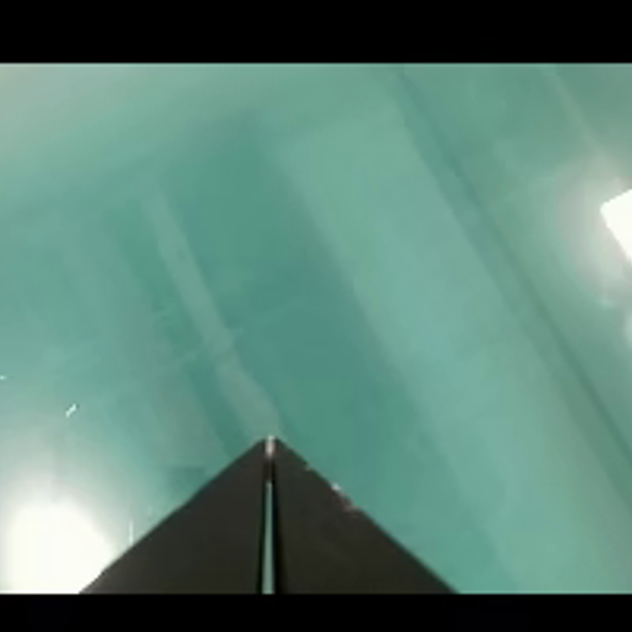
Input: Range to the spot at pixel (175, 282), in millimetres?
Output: 461 millimetres.
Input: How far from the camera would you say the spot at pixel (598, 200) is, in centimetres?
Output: 49.1 centimetres.
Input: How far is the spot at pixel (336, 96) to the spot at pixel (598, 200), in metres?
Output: 0.180 metres.
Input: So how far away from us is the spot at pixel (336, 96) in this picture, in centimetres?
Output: 50.4 centimetres.
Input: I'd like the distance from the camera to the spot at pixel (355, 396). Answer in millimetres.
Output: 449 millimetres.
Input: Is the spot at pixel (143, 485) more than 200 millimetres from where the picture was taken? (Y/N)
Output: Y.
